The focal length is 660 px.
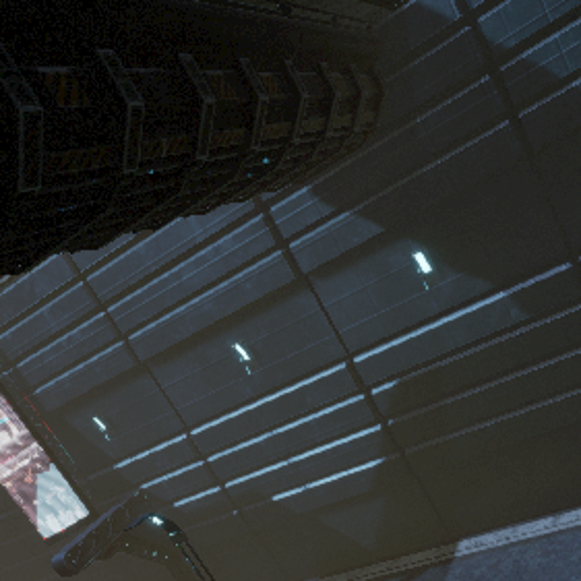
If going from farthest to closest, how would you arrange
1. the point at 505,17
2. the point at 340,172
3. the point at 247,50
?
1. the point at 340,172
2. the point at 505,17
3. the point at 247,50

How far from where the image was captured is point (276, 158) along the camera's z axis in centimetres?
1096

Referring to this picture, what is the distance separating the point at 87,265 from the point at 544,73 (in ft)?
41.2

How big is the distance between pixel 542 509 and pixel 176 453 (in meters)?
10.9

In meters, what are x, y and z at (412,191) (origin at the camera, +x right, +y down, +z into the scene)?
(2.75, -2.08, 15.06)

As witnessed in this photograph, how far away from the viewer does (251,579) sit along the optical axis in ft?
68.4

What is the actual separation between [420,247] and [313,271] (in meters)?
2.76

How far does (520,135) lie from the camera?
14.2 meters

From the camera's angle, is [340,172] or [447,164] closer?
[447,164]

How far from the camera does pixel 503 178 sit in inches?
565

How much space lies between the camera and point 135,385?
20.4m

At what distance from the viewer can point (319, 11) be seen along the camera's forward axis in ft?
41.7

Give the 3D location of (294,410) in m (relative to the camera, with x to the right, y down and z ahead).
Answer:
(0.14, 3.31, 17.98)

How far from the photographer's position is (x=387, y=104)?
14.9 metres

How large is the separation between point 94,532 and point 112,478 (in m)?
2.58

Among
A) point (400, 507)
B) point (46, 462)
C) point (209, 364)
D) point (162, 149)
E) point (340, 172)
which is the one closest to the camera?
point (162, 149)

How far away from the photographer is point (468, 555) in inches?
631

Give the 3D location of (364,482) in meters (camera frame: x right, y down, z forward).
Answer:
(2.05, 5.33, 17.66)

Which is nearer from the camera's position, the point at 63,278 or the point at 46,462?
the point at 63,278

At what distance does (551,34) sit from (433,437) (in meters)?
9.24

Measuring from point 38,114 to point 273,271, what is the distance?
36.7 feet

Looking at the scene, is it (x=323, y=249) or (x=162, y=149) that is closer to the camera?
(x=162, y=149)

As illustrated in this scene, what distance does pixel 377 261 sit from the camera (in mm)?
16065
